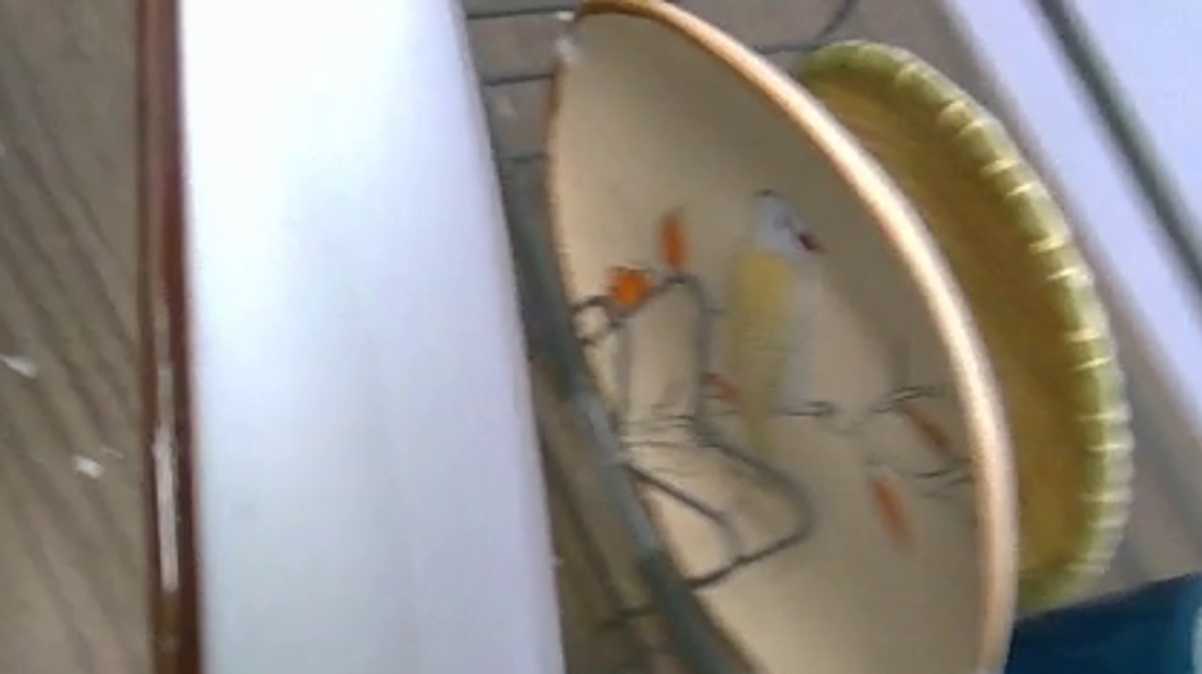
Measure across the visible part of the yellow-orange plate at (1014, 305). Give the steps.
Real size ≈ 14.5 cm
Opposite edges: (892, 47), (1106, 564)
Size in the image = √((1106 − 892)² + (564 − 47)²) = 560 px
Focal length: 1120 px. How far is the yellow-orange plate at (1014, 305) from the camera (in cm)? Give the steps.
Distance from the camera = focal length × real size ÷ size in the image = 1120 × 14.5 ÷ 560 = 29.0 cm
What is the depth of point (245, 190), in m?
0.06
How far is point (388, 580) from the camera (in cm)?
6.0
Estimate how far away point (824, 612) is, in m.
0.30
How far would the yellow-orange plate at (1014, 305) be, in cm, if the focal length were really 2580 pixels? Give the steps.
Distance from the camera = focal length × real size ÷ size in the image = 2580 × 14.5 ÷ 560 = 66.8 cm
